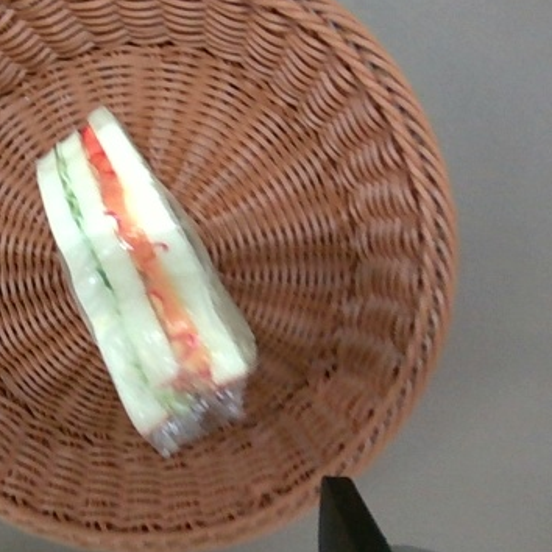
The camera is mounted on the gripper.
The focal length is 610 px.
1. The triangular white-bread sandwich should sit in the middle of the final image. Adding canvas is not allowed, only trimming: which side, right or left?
right
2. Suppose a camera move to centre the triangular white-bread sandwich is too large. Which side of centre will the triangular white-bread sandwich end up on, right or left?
right
